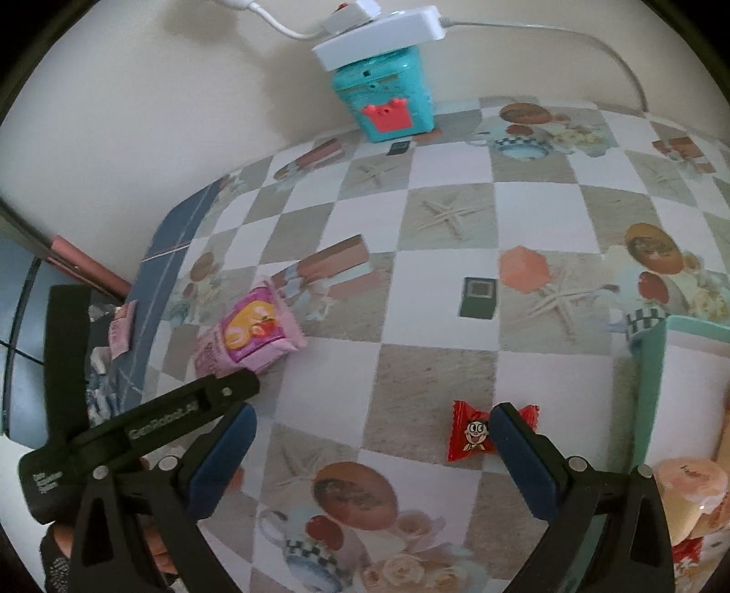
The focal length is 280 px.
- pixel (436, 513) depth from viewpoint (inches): 4.5
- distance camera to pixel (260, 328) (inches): 6.5
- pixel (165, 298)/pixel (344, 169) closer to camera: pixel (344, 169)
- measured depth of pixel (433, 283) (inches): 6.4
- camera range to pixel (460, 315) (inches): 5.8
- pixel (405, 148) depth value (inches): 8.8
